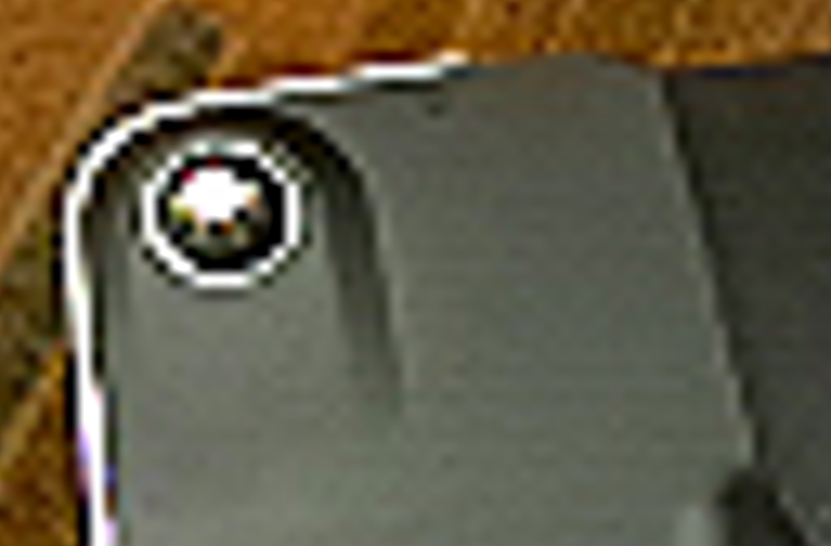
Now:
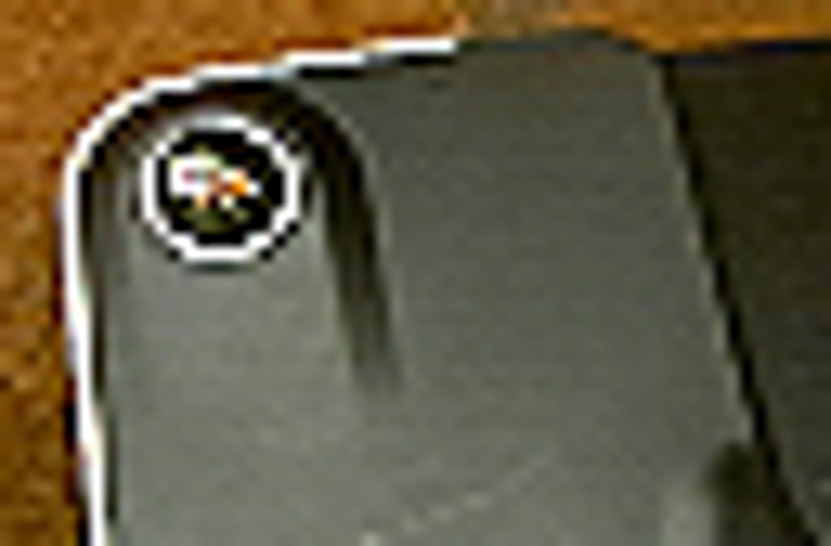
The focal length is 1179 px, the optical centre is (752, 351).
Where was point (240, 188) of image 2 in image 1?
[240, 213]
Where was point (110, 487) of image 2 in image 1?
[111, 511]
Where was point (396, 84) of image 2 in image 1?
[392, 108]
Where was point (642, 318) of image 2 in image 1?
[645, 336]
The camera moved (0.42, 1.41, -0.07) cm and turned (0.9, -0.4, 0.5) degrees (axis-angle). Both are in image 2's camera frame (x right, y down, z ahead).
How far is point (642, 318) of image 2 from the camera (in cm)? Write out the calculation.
Same point in image 1: (645, 336)
Lens distortion: small
With the camera's turn undone = (645, 336) rotated by (-0.9, 0.4, -0.5) degrees = (653, 355)
Shift in y = 355 - 318 = 37 px
Pixels from centre = 355 - 351 = 4 px
Depth = (focal length * move down - pixels from centre * move ahead) / shift = (1179 * 1.41 - 4 * (-0.07)) / 37 = (1662.39 - (-0.28)) / 37 = 1662.67 / 37 = 44.9 cm
